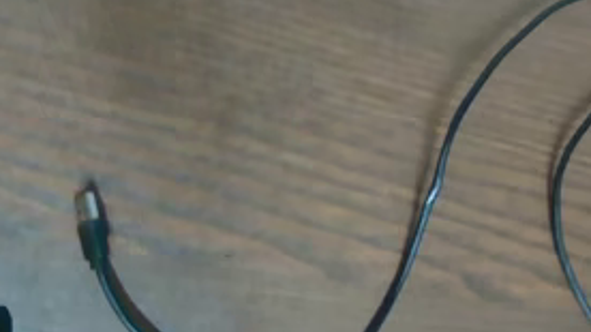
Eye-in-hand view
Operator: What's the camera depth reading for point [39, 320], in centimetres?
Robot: Roughly 32.8 centimetres.
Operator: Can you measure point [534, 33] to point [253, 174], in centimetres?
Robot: Roughly 19.5 centimetres.
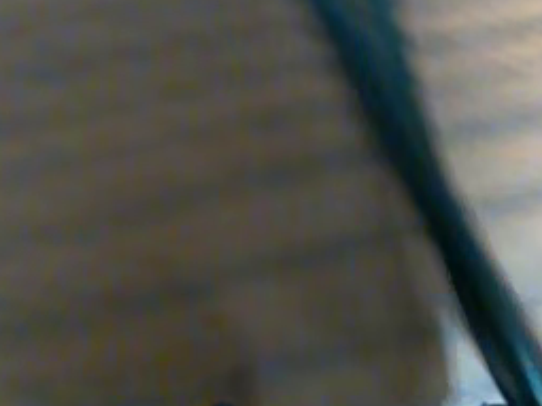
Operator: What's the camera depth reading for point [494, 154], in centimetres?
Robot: Roughly 9.9 centimetres.
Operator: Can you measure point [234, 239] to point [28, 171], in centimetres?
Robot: Roughly 2.7 centimetres.
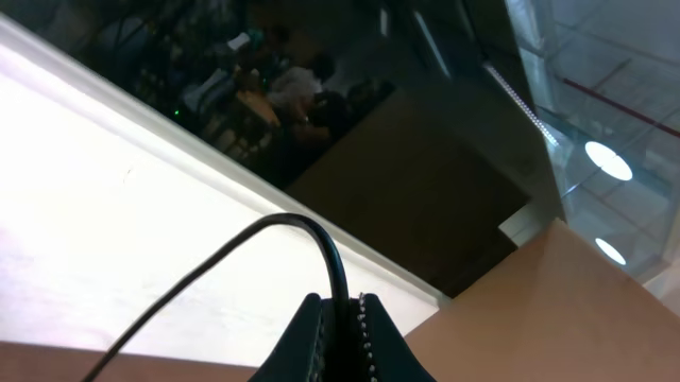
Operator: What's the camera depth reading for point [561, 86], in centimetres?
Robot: Roughly 283.4 centimetres.
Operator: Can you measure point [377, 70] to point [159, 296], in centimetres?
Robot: Roughly 48.5 centimetres.
